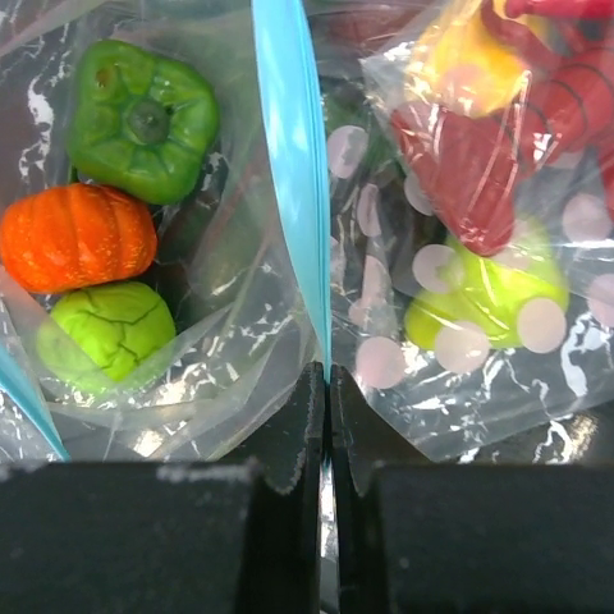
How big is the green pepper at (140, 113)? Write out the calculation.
True span ≈ 7.6 cm
Edge pixels: (112, 184), (164, 58)
Span in pixels = √((164 − 112)² + (184 − 58)²) = 136 px
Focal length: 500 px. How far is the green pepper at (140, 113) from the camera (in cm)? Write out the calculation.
Distance from the camera = focal length × true span ÷ span in pixels = 500 × 7.6 ÷ 136 = 27.9 cm
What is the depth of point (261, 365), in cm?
31.8
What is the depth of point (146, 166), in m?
0.27
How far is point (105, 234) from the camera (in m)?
0.26
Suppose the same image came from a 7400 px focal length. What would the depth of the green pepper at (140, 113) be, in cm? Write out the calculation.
Distance from the camera = focal length × true span ÷ span in pixels = 7400 × 7.6 ÷ 136 = 413.5 cm
